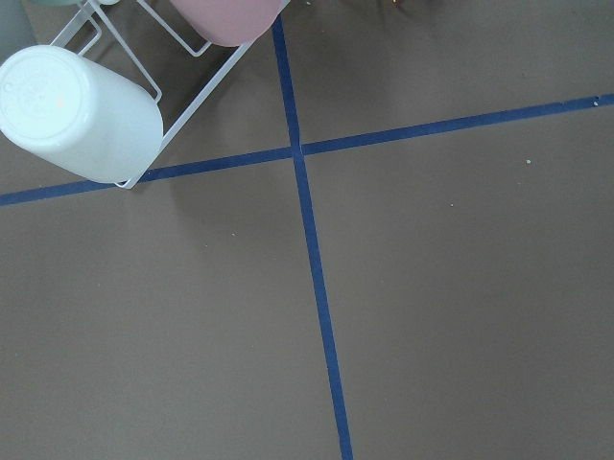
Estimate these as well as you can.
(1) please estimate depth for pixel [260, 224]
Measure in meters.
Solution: about 0.397 m
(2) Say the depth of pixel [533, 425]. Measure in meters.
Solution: about 0.391 m
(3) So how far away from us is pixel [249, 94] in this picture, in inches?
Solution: about 15.7 in
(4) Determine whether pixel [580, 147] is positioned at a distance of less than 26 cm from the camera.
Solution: no
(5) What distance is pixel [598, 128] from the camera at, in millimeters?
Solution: about 390 mm
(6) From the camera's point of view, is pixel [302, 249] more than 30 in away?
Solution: no
